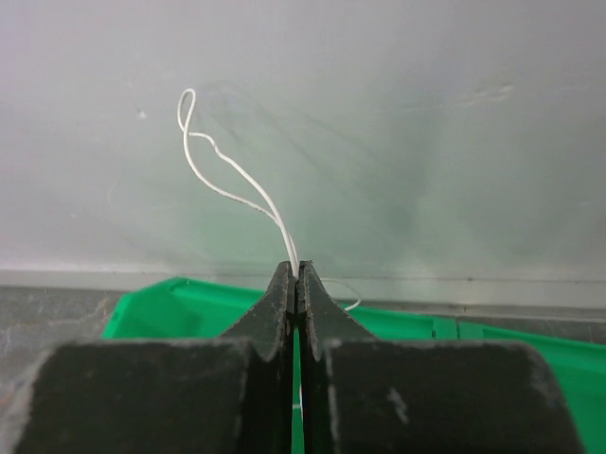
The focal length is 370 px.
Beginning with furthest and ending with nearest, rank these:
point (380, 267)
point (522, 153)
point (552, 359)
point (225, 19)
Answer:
point (380, 267) → point (552, 359) → point (522, 153) → point (225, 19)

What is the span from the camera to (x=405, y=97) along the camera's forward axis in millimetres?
163

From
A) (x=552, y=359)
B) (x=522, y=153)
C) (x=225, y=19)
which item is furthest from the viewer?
(x=552, y=359)

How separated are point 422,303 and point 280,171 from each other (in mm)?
180

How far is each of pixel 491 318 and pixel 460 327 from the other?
0.067 m

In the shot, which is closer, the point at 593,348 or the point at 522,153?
the point at 522,153

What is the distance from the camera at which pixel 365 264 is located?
318mm

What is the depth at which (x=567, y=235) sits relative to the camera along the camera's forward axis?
9.40 inches

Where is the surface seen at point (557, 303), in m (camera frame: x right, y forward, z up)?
(0.200, 0.285, -0.059)

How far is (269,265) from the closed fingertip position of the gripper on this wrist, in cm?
20.1

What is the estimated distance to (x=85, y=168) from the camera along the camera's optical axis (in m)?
0.247

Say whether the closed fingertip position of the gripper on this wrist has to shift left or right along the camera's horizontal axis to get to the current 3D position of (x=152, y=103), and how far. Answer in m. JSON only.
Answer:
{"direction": "left", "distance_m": 0.073}

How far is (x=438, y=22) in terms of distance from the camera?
13.3 cm

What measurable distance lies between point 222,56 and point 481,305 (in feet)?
0.884

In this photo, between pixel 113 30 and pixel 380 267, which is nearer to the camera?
pixel 113 30

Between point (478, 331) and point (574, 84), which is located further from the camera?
point (478, 331)

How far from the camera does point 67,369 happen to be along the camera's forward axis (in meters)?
0.033

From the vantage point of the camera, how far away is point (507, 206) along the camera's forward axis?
22.1 cm

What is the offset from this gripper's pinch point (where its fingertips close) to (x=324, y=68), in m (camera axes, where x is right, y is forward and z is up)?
(0.012, 0.006, 0.085)

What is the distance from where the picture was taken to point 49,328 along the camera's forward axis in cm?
38.9

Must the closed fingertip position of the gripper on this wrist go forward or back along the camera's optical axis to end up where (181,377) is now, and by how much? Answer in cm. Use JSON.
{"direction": "back", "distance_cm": 11.7}

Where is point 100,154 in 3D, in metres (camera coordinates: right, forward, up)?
(-0.126, 0.230, 0.046)

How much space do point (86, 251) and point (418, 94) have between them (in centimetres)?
35.9

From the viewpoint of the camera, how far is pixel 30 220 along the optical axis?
331 mm

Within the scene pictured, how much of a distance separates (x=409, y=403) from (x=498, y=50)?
15.0 centimetres

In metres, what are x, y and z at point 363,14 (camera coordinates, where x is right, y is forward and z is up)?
(0.023, 0.134, 0.078)
